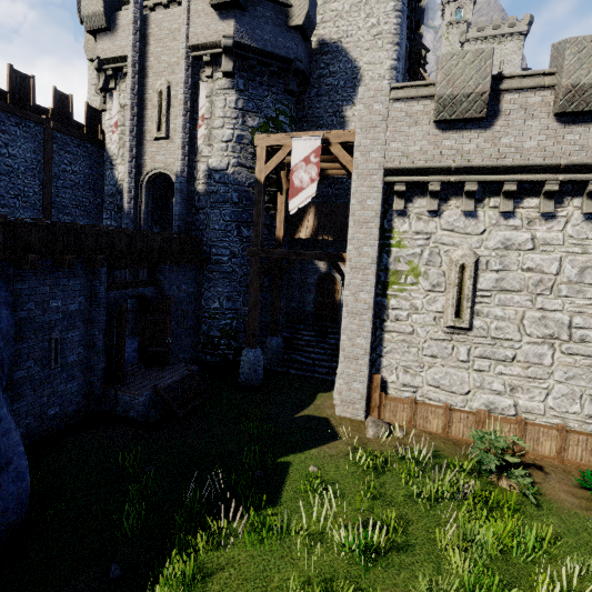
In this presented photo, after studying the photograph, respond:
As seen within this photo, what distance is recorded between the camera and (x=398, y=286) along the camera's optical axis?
1191 centimetres

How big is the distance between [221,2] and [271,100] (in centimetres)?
419

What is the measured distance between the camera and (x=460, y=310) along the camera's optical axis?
37.4ft

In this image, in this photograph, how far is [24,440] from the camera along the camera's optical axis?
9.01m

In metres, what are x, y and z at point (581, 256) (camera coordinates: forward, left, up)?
(10.44, -8.01, 1.16)

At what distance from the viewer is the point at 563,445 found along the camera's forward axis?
1087 cm

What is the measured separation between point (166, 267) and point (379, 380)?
346 inches

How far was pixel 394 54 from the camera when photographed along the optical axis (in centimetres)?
1679

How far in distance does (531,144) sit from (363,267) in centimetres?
568

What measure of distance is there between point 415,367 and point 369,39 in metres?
15.7

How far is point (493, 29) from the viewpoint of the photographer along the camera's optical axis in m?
65.5

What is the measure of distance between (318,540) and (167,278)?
1001cm

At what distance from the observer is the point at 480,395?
11.6 meters

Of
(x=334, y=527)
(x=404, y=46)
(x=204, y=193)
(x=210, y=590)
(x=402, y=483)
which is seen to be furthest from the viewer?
(x=404, y=46)

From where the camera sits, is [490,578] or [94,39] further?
[94,39]

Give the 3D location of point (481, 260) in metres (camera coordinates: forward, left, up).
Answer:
(11.14, -5.63, 1.11)

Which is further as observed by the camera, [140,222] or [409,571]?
[140,222]

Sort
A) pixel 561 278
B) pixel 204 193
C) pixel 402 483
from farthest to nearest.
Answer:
pixel 204 193 > pixel 561 278 > pixel 402 483

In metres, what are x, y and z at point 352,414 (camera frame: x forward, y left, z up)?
(12.27, -1.85, -3.94)

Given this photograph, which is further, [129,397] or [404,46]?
[404,46]

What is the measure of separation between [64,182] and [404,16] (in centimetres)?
1870

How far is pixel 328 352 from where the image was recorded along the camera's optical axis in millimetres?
17075

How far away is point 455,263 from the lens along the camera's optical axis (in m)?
11.2
